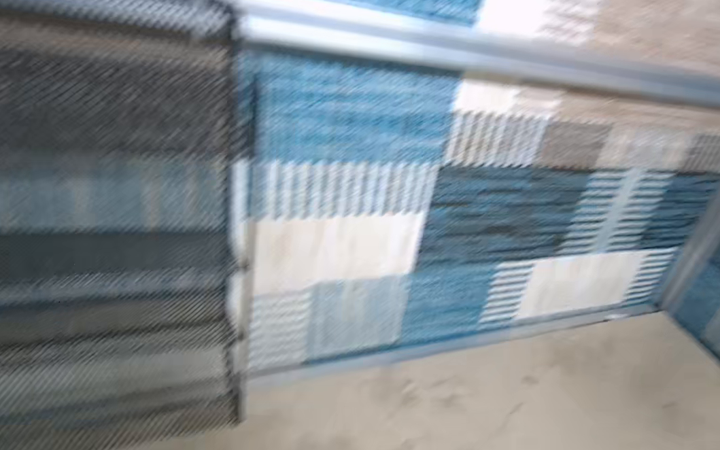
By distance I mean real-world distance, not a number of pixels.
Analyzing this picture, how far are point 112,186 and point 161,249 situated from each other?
2.66 inches

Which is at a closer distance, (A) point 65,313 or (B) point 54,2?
(B) point 54,2

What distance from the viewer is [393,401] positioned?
1.787 ft

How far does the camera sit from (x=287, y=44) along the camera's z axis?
370 mm

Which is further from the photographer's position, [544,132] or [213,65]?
[544,132]

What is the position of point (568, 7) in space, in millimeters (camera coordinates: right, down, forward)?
(214, -208, 448)

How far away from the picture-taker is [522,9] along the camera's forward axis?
0.437 metres

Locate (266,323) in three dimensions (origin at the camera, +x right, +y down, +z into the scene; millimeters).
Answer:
(-105, 107, 548)

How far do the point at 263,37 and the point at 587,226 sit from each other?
527mm

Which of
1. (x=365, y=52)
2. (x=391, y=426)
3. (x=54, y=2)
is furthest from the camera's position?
(x=391, y=426)

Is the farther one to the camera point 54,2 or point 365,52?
point 365,52

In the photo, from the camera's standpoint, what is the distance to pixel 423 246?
569 millimetres

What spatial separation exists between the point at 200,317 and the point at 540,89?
433mm

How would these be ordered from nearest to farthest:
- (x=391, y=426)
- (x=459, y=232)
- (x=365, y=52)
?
(x=365, y=52) < (x=391, y=426) < (x=459, y=232)

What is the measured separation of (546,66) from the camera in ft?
1.447

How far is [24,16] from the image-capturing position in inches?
12.90

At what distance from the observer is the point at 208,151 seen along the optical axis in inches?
16.50

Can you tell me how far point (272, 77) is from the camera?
1.345 feet

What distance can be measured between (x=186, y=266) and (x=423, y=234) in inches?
10.31

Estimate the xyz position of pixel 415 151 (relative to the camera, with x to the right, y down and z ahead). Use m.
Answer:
(0.062, -0.075, 0.494)

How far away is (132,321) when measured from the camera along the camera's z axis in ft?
1.560

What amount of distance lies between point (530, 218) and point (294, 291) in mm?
327

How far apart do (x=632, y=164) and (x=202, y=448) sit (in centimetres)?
63.5
